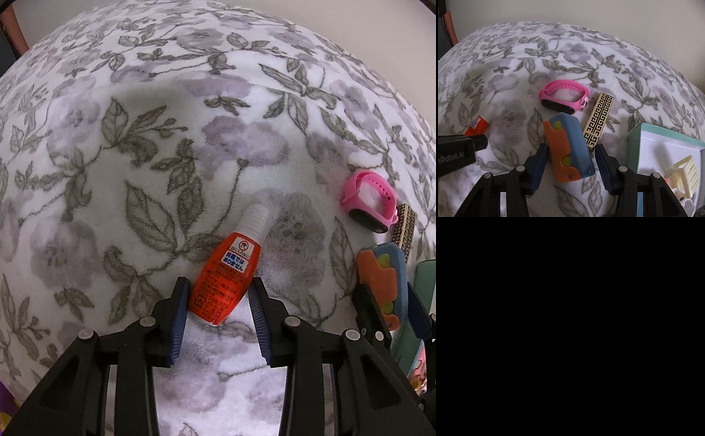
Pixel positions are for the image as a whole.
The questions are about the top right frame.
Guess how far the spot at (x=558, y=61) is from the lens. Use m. Approximately 0.211 meters
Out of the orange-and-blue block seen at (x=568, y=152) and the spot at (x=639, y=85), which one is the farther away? The spot at (x=639, y=85)
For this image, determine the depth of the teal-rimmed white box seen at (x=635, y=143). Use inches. Approximately 4.5 inches
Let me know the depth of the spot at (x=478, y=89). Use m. Approximately 0.167 meters
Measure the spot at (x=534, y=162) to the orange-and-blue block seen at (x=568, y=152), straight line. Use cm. Approximately 3.2 centimeters
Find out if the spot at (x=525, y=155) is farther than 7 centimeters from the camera Yes
